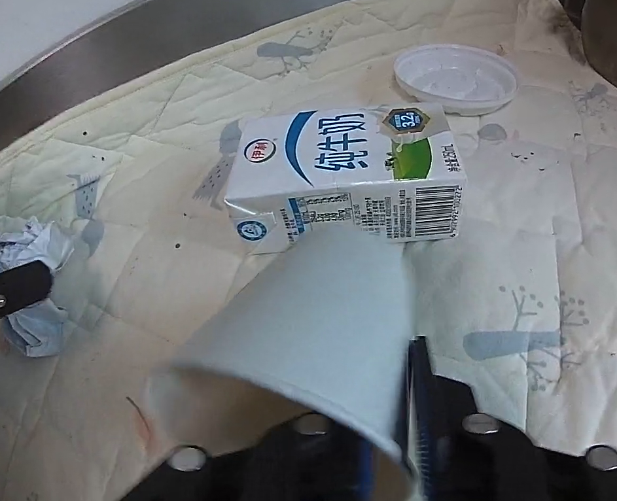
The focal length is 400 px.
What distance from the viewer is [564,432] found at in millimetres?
122

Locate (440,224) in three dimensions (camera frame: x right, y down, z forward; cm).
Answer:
(6.2, -1.2, 18.1)

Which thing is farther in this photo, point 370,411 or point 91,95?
point 91,95

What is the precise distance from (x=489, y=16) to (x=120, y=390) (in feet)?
1.396

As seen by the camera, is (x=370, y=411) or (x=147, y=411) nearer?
(x=370, y=411)

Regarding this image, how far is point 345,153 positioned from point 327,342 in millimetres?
104

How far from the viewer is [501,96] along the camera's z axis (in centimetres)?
24.9

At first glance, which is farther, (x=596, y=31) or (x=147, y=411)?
(x=596, y=31)

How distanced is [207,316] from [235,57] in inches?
7.64

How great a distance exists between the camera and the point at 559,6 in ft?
1.075

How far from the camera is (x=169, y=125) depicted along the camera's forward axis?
0.929 feet

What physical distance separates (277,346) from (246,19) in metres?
0.260

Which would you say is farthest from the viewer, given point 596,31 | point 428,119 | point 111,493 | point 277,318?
point 596,31

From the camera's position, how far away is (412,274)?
0.183 metres

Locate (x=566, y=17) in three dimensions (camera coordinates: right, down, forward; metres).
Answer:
(0.276, -0.268, 0.329)

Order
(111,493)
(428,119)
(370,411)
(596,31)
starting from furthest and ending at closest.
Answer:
(596,31)
(428,119)
(111,493)
(370,411)

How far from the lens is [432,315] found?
16.8 cm

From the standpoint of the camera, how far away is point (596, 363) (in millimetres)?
133

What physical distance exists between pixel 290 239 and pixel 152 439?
0.381 feet

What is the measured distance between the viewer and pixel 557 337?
0.480 ft

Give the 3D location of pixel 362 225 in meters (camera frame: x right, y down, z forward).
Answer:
(0.025, -0.011, 0.185)

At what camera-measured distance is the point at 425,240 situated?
0.193 m
